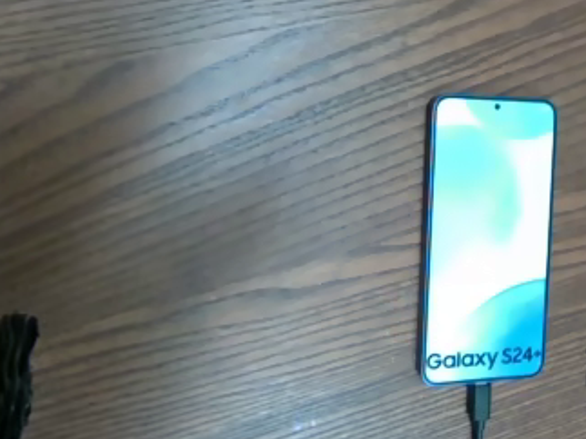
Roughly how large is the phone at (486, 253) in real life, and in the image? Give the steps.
Real size ≈ 15.6 cm
Edges: (481, 382), (493, 99)
Size in pixels = √((493 - 481)² + (382 - 99)²) = 283 px
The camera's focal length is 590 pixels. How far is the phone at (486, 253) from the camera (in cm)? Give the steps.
Distance from the camera = focal length × real size / size in pixels = 590 × 15.6 / 283 = 32.5 cm
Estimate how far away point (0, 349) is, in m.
0.088
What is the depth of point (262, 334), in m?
0.302
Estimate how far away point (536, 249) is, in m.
0.331
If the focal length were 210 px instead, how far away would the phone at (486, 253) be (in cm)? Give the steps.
Distance from the camera = focal length × real size / size in pixels = 210 × 15.6 / 283 = 11.6 cm
